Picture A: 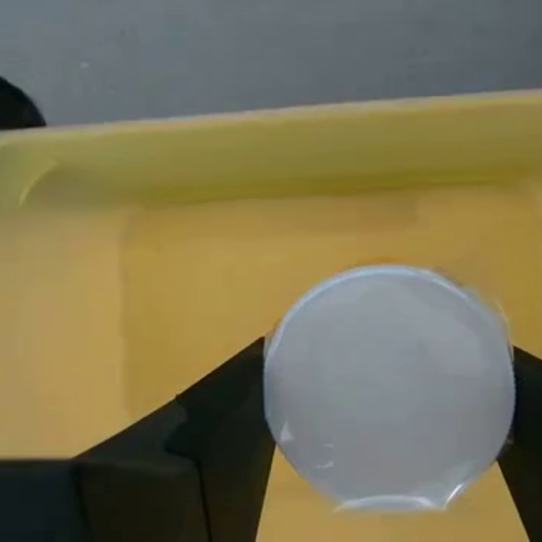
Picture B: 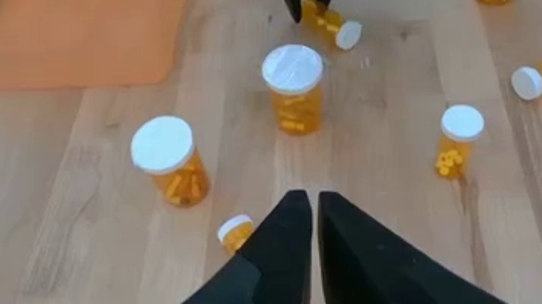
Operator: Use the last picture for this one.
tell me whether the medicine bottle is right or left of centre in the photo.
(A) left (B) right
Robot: (A) left
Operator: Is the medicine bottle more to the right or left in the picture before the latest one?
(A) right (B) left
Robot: (A) right
